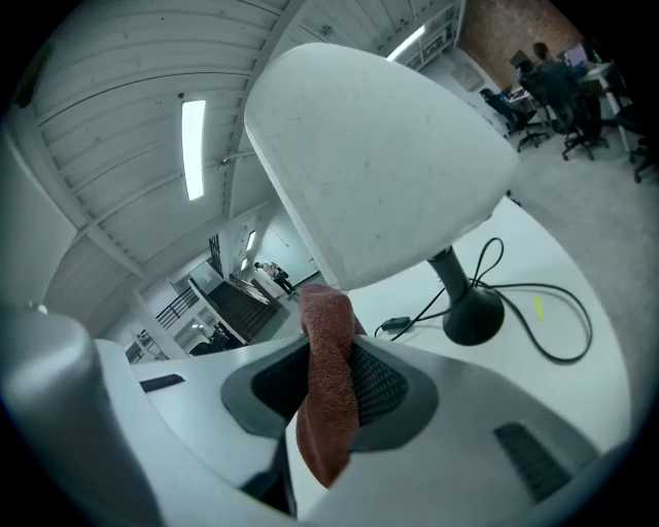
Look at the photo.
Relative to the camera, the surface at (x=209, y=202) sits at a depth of 2.3 m.
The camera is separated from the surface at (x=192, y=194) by 1.4 m.
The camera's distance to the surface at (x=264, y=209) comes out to 4.1 m.
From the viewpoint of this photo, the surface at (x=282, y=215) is 3.9 m away.
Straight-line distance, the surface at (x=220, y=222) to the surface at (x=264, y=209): 1.5 m.
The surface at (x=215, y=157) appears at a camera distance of 1.7 m.
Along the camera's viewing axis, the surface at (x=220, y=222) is 2.8 m out.
